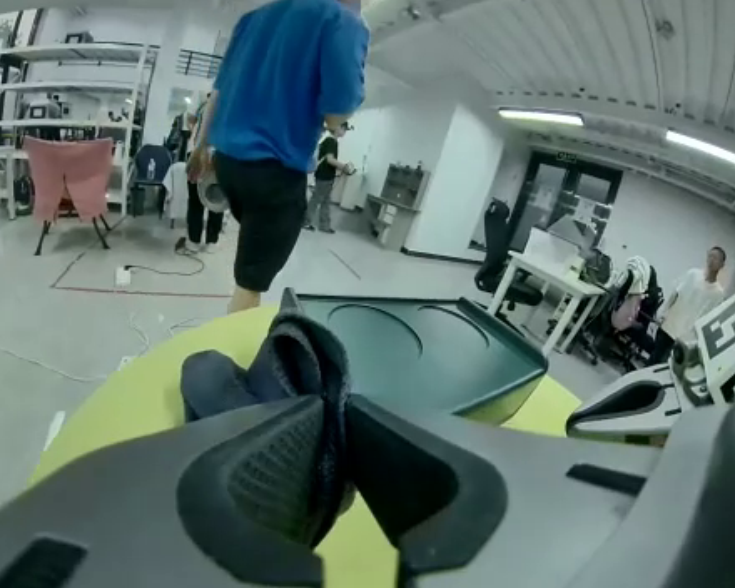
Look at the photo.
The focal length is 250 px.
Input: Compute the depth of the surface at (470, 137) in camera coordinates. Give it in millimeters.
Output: Depth: 3492 millimeters.
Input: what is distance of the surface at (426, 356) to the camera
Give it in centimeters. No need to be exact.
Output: Approximately 20 centimeters.
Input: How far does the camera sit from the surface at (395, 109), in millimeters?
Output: The surface at (395, 109) sits about 3932 millimeters away.
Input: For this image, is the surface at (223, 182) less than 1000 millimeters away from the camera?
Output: Yes
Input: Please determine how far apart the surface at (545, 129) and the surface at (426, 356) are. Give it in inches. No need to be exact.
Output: 215 inches
